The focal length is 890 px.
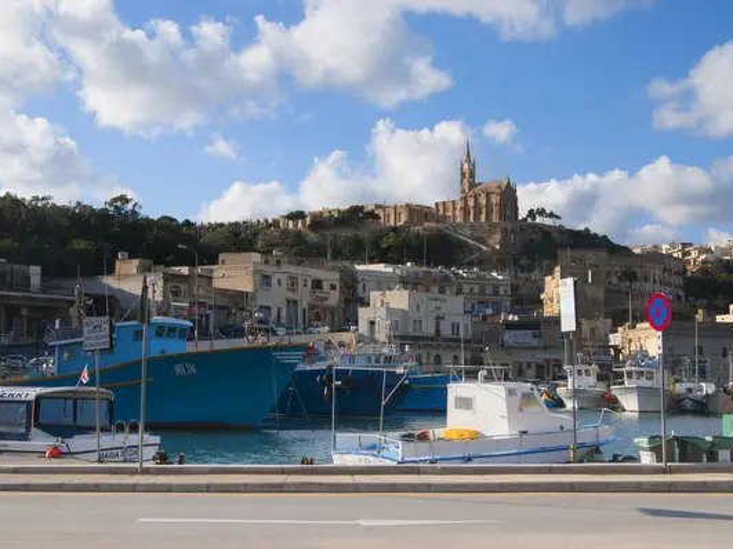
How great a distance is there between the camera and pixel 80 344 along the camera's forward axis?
3698 centimetres

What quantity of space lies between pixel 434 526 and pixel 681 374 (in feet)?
244

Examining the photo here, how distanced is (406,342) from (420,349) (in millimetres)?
2712

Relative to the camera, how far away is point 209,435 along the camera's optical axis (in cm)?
3603

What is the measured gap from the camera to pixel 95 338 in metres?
17.0

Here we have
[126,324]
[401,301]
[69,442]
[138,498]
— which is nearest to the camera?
[138,498]

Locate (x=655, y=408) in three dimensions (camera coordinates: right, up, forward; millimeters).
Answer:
(19979, -9325, 61861)

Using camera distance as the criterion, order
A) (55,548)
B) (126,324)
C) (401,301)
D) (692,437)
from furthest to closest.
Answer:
1. (401,301)
2. (126,324)
3. (692,437)
4. (55,548)

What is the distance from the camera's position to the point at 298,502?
460 inches

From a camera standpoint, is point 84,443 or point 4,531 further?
point 84,443

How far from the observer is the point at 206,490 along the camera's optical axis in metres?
12.6

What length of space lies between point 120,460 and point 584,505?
42.8 feet

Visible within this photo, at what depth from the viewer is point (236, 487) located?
12.7m

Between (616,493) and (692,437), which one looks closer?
(616,493)

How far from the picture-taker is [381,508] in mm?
11276

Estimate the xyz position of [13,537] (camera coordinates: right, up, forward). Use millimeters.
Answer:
(-3641, -2710, 9135)

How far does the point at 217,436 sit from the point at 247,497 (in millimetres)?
24065

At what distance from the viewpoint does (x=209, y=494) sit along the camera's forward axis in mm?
12424

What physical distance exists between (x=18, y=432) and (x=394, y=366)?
32.6 m

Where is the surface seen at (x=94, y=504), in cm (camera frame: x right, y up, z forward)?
(-351, -297, 1146)

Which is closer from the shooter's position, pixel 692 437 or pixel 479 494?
pixel 479 494

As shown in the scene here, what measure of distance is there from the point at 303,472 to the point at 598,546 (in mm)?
5955

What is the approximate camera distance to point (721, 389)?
209ft
